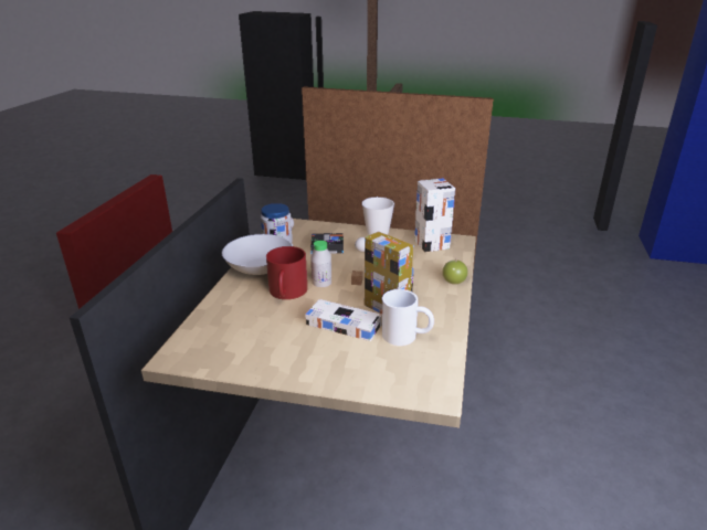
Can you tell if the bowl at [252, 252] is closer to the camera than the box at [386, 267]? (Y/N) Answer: N
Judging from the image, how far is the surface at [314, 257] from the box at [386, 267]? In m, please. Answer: Approximately 0.21 m
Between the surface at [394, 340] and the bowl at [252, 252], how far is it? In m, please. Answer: Approximately 0.52 m
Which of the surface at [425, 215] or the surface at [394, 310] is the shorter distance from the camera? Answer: The surface at [394, 310]
